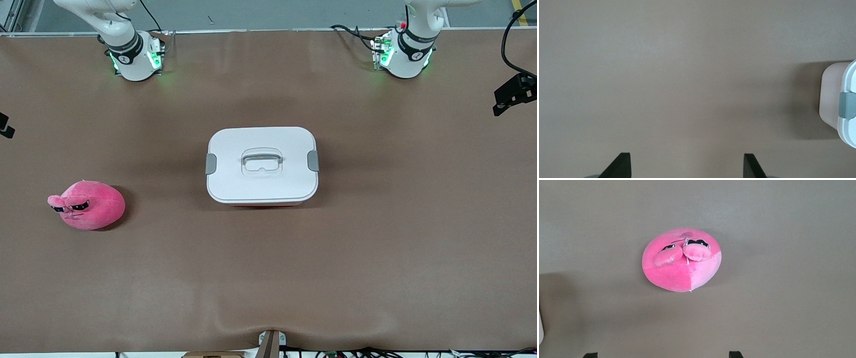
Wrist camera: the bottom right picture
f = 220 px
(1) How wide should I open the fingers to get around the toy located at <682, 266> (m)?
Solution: Roughly 0.182 metres.
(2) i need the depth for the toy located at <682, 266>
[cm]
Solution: Roughly 44.8 centimetres.
